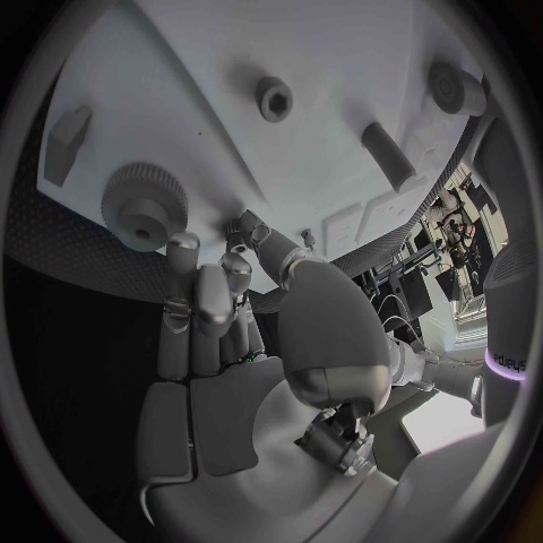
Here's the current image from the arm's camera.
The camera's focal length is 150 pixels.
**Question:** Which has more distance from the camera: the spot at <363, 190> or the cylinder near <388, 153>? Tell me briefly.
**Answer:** The spot at <363, 190>, I'd say.

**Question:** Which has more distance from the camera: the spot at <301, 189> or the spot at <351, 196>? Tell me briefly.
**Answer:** The spot at <351, 196>, I'd say.

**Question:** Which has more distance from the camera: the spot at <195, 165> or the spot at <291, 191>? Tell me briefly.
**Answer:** The spot at <291, 191>, I'd say.

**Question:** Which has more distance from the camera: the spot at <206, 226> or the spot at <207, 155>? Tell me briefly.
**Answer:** The spot at <206, 226>, I'd say.

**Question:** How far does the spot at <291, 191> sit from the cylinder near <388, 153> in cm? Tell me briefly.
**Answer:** Estimated: 6.8 centimetres.

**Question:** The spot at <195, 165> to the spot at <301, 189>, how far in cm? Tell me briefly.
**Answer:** About 7.5 centimetres apart.

